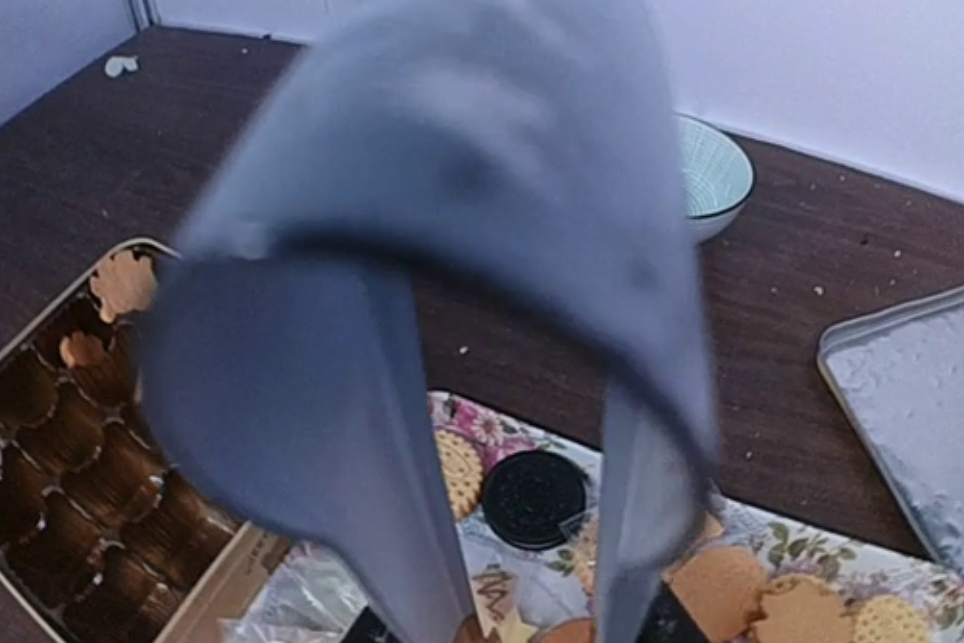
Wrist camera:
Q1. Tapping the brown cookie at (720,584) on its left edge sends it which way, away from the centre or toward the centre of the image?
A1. Away from the centre.

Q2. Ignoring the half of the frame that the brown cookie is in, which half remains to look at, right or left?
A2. Left.

